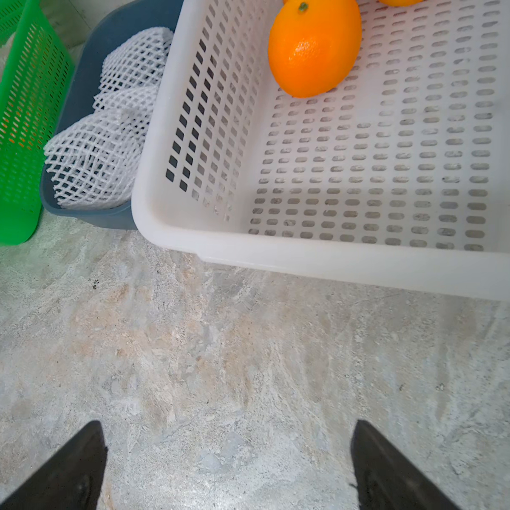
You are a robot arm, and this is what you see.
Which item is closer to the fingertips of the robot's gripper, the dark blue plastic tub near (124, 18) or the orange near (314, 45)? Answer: The orange.
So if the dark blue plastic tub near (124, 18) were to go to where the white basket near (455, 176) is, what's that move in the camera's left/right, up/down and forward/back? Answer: 29 centimeters to the right, 22 centimeters down, 13 centimeters back.
